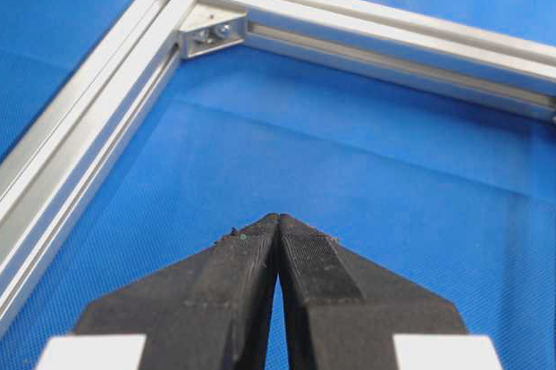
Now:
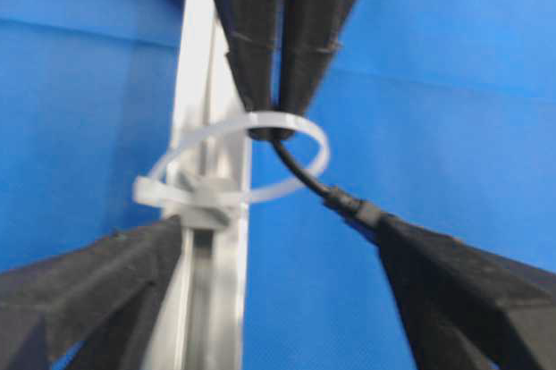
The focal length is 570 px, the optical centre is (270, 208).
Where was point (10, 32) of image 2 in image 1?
[457, 186]
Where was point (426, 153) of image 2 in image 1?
out of view
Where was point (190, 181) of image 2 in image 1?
out of view
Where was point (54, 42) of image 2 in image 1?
[494, 200]
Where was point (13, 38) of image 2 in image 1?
[460, 192]
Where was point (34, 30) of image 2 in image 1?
[476, 187]
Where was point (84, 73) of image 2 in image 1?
[524, 233]
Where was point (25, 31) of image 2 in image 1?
[469, 187]
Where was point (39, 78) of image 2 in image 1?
[487, 232]
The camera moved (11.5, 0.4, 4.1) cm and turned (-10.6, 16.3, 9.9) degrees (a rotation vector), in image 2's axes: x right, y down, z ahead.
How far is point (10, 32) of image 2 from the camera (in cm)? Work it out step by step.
Match in image 1: (457, 186)
Lens distortion: small
With the camera's turn undone = (457, 186) rotated by (10.6, -16.3, -9.9) degrees = (276, 64)
Parallax in x = 276 - 10 = 266 px
Pixels from centre = 276 - 270 = 6 px
Depth = (focal length * move right - pixels from centre * move ahead) / parallax = (570 * 11.5 - 6 * 4.1) / 266 = (6555 - 24.6) / 266 = 6530.4 / 266 = 24.6 cm
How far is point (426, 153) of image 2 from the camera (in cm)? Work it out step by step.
Match in image 1: out of view, so can't triangulate
Depth by eye ≈ 26.2 cm
